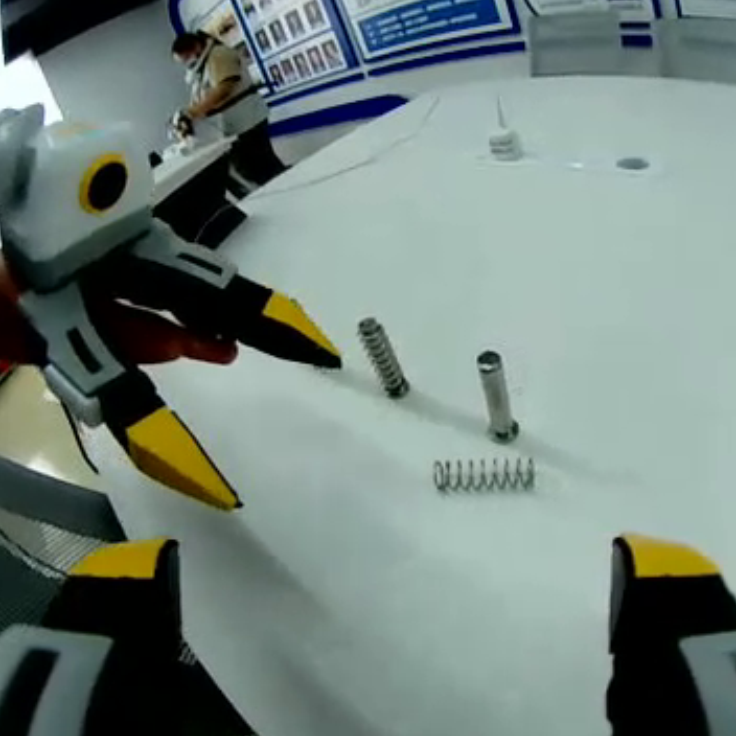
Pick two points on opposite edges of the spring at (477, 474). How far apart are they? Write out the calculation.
True size: about 5.3 cm
Opposite edges: (433, 474), (534, 474)
Size in pixels = 534 - 433 = 101 px
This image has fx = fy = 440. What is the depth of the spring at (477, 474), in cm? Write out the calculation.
Distance from the camera = focal length * true size / size in pixels = 440 * 5.3 / 101 = 23.1 cm
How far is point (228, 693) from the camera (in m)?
0.157
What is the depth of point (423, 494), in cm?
22.4
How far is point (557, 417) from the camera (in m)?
0.233
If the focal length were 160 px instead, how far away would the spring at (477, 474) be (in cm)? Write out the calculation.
Distance from the camera = focal length * true size / size in pixels = 160 * 5.3 / 101 = 8.4 cm
